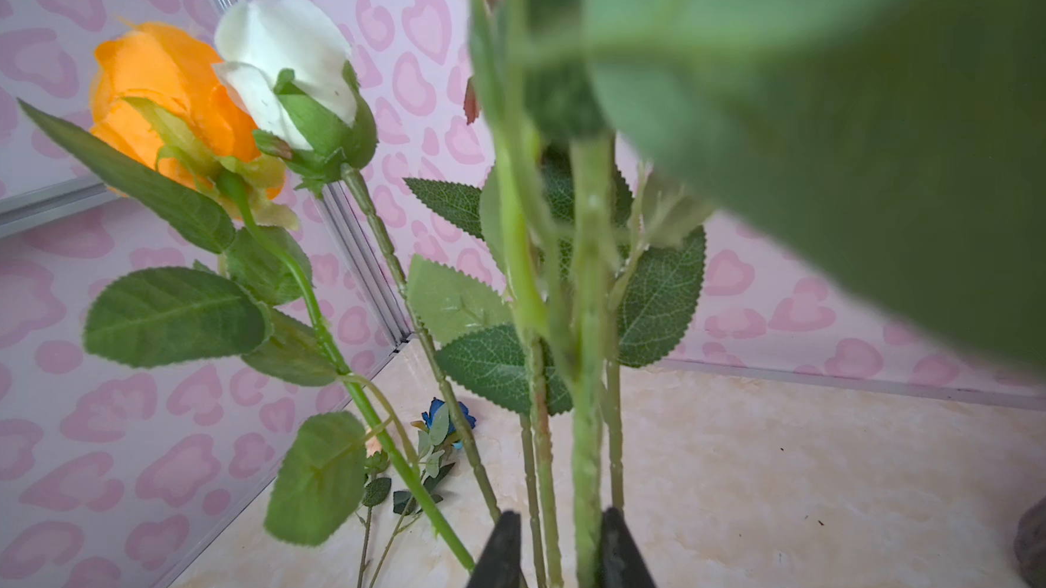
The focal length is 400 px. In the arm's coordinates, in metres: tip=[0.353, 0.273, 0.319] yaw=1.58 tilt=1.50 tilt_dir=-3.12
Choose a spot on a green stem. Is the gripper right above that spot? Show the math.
Green stem: pixel (353, 179)
Going straight down, the gripper lands: below the picture
Error right in the picture ~ -0.065 m
Error up in the picture ~ 0.107 m
Picture right, in the arm's axes = (cos(yaw), sin(yaw)) = (cos(1.58), sin(1.58)) = (-0.009, 1.000)
Picture up, in the arm's axes = (-sin(yaw), cos(yaw)) = (-1.000, -0.009)
Move = error right * picture right + error up * picture up = -0.065 * (-0.009, 1.000) + 0.107 * (-1.000, -0.009) = (-0.106, -0.066) m
Goal = tip + move = (0.353, 0.273) + (-0.106, -0.066) = (0.247, 0.207) m
Distance to move = sqrt((-0.106)**2 + (-0.066)**2) = 0.125 m
Lined up (within 0.02 m)? 0.125 >= 0.02, so no
